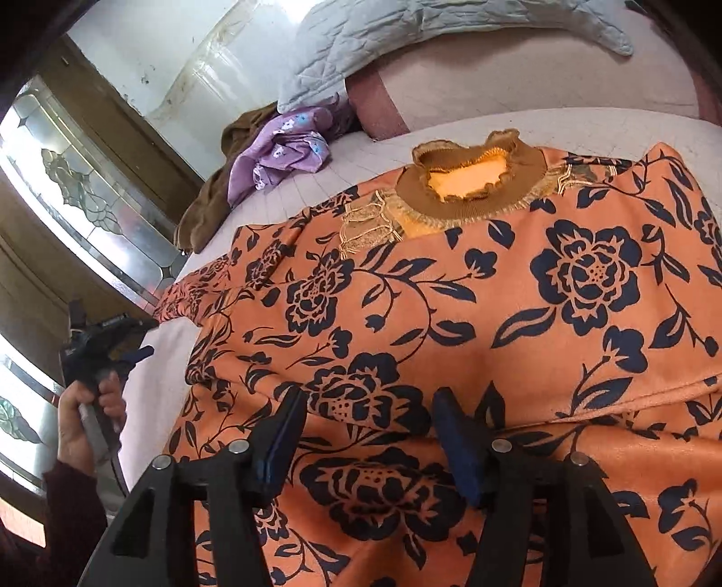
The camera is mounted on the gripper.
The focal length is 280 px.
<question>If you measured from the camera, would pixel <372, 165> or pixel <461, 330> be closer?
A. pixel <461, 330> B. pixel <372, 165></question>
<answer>A.</answer>
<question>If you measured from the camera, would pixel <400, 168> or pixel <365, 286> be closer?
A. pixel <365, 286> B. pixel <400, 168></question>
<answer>A.</answer>
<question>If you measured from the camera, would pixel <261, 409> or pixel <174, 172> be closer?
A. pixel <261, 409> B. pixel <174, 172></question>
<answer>A.</answer>
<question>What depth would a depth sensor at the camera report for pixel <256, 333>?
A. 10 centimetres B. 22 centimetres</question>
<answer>B.</answer>
